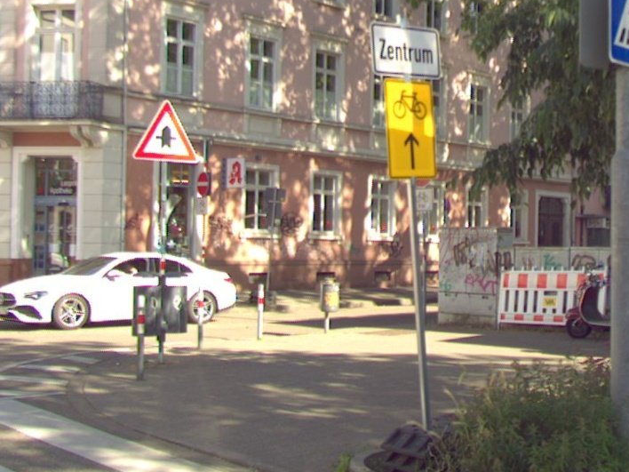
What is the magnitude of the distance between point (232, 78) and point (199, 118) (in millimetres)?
1616

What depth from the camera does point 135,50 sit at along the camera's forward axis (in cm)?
2354

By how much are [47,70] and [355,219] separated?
1019cm

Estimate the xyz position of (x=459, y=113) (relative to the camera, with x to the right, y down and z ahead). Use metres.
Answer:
(5.36, -4.36, 31.98)

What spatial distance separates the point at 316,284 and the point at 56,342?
12.2 metres

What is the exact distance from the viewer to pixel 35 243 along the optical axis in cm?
2429

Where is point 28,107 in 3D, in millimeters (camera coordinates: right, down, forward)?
(-7215, -3216, 23580)

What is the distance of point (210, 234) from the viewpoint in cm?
2498

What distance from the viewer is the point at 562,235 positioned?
3669 centimetres

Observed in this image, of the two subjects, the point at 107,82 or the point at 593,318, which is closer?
the point at 593,318

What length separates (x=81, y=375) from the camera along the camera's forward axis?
11.2m

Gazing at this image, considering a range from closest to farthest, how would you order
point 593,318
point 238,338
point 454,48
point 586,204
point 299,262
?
point 586,204, point 593,318, point 238,338, point 299,262, point 454,48

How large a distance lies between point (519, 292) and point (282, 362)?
4.98m

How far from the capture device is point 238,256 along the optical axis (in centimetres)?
2566

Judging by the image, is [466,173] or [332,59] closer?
[332,59]

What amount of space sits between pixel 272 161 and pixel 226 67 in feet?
9.76

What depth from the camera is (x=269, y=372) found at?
11.2m

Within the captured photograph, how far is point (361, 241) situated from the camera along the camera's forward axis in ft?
94.3

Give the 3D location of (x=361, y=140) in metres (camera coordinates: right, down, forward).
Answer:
(1.56, -3.02, 28.72)

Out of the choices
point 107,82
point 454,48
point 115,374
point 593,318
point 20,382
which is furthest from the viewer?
point 454,48

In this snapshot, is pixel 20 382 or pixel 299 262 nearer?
pixel 20 382

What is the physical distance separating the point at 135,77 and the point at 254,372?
14.1 m

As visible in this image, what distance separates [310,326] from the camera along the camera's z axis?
68.0 ft
